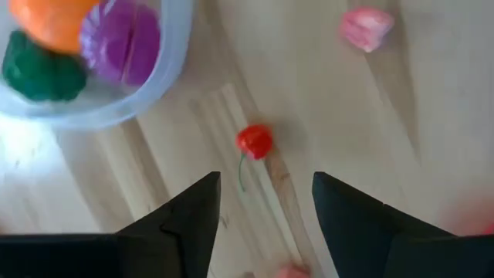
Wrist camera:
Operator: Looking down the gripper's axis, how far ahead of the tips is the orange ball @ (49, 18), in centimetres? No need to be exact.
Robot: 7 cm
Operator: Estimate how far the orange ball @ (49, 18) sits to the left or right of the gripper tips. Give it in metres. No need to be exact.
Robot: Left: 0.13 m
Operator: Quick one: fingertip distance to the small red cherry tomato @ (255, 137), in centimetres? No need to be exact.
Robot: 7 cm
